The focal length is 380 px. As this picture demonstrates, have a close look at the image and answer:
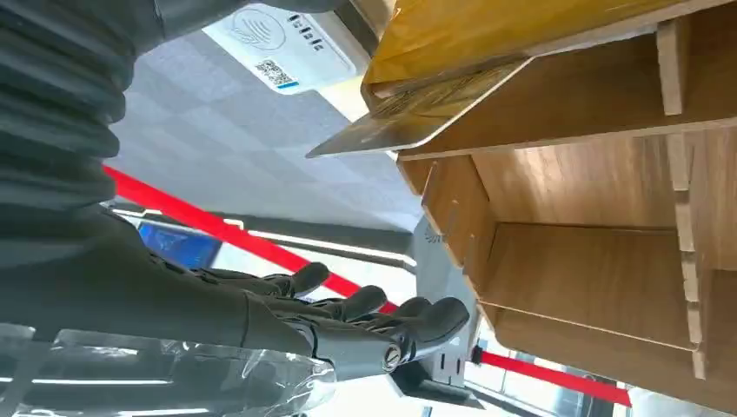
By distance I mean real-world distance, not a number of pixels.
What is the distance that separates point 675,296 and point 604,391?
1.290m

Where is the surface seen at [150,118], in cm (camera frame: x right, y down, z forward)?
(-160.2, -67.9, 273.6)

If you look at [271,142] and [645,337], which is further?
[271,142]

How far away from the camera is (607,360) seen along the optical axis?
18.5 centimetres

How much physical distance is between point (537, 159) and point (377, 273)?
3.016 m

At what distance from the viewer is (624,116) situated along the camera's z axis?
0.109 meters

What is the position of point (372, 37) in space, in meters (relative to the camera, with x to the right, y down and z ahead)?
(0.002, -0.095, 0.205)

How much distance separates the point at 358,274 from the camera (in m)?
3.254

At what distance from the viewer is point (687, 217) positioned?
115 millimetres

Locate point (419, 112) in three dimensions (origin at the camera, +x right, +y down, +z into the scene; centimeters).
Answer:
(1.4, -2.8, 10.8)

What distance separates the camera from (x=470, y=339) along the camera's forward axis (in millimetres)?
1311

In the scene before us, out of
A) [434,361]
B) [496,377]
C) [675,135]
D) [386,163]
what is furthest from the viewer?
[496,377]

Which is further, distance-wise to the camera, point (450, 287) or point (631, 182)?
point (450, 287)

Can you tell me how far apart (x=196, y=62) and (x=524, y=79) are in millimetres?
1975

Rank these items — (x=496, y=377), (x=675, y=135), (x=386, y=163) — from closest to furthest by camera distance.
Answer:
(x=675, y=135), (x=386, y=163), (x=496, y=377)

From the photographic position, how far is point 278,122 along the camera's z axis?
2.085 meters

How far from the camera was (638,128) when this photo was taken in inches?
4.07

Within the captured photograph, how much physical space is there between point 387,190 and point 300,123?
751mm

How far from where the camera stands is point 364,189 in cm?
262.1

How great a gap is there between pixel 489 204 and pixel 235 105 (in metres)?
2.112

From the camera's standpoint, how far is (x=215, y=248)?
169.38 inches

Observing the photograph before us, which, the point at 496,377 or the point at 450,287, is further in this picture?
the point at 496,377

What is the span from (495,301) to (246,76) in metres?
1.818
